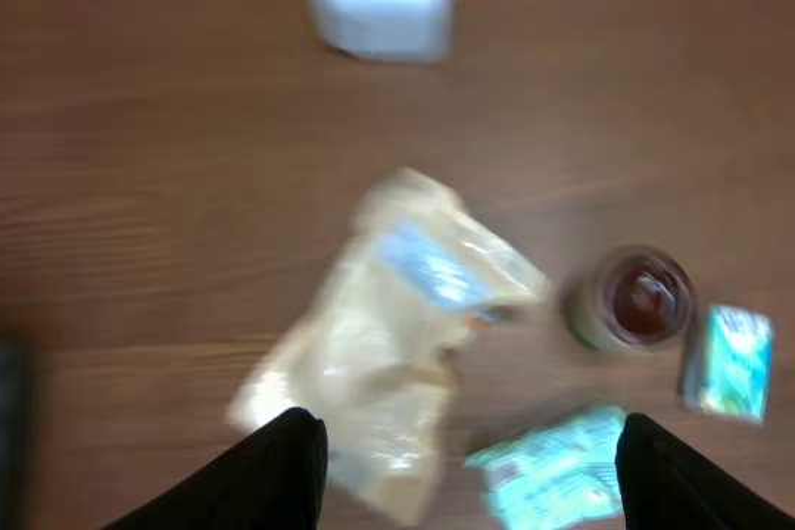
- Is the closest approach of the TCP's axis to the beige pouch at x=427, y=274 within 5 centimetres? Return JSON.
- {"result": false}
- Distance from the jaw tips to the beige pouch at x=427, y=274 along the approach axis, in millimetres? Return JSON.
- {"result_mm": 215}
